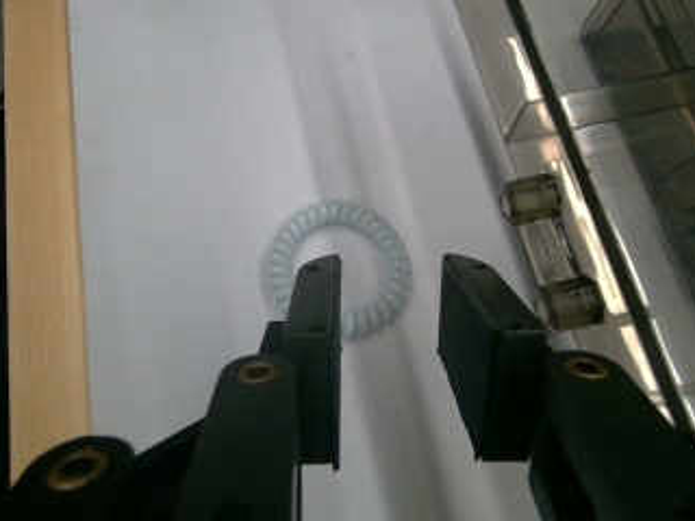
Depth estimate for the surface at (431, 326), please.
17.5 centimetres
the camera and the surface at (385, 465) more than 7 centimetres apart? Answer yes or no.
yes
If I'm looking through this camera, how far away is the surface at (520, 331)?
7.1 centimetres
How far does the camera sit from the surface at (159, 289)?
17.5 centimetres
Find the depth of the surface at (157, 170).
18.9 centimetres
Tell me how far it is between the surface at (159, 289) and the surface at (385, 465).
10.2 centimetres
